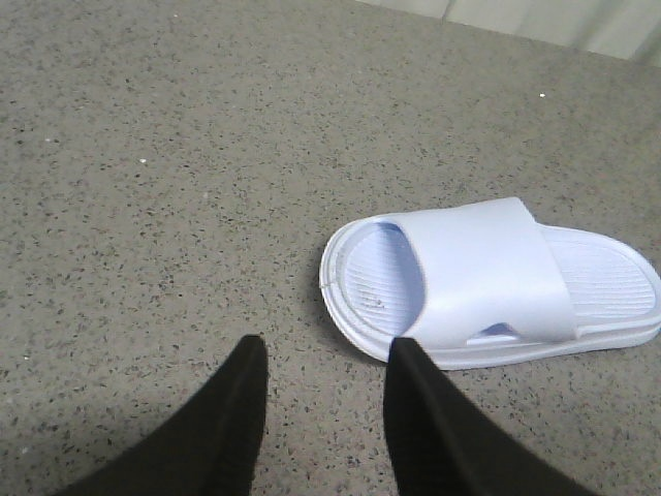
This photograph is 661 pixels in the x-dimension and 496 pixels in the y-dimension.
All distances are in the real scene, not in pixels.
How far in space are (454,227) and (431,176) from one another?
0.11 m

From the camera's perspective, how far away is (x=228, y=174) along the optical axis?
0.33 metres

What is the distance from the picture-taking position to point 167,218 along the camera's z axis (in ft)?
0.95

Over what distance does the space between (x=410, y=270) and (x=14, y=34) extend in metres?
0.30

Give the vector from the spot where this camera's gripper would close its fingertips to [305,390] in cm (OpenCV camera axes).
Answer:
(-1.3, 4.8, 13.9)

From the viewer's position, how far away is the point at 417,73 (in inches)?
18.33

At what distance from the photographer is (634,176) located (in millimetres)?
471

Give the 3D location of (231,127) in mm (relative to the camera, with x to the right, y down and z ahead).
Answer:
(-68, -69, 352)

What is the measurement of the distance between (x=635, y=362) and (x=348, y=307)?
0.21 m

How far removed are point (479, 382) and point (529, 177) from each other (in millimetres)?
199

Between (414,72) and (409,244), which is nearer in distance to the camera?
(409,244)

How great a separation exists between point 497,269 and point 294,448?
0.443 ft

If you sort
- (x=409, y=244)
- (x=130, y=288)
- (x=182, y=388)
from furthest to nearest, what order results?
(x=409, y=244)
(x=130, y=288)
(x=182, y=388)

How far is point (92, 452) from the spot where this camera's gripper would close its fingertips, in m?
0.15

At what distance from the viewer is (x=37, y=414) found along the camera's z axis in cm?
21.4

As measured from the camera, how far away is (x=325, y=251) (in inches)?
11.09

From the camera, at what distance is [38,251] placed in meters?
0.26

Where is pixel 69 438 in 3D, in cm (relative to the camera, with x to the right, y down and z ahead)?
(-10.8, 8.7, 21.3)

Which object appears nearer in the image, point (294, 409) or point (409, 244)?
point (294, 409)

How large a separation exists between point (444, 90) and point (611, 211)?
17.4 centimetres

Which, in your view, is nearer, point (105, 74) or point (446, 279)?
point (446, 279)

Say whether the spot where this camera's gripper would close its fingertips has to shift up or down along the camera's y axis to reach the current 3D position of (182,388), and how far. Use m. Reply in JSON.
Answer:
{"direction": "down", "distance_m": 0.041}

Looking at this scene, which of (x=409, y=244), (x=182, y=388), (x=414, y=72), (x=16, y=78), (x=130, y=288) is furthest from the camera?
(x=414, y=72)

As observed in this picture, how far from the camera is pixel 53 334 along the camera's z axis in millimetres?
235

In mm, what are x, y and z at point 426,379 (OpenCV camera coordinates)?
(18, 28, 96)

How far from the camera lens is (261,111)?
14.61 inches

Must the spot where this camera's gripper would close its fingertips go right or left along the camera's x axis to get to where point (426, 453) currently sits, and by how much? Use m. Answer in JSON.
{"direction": "right", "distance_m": 0.018}
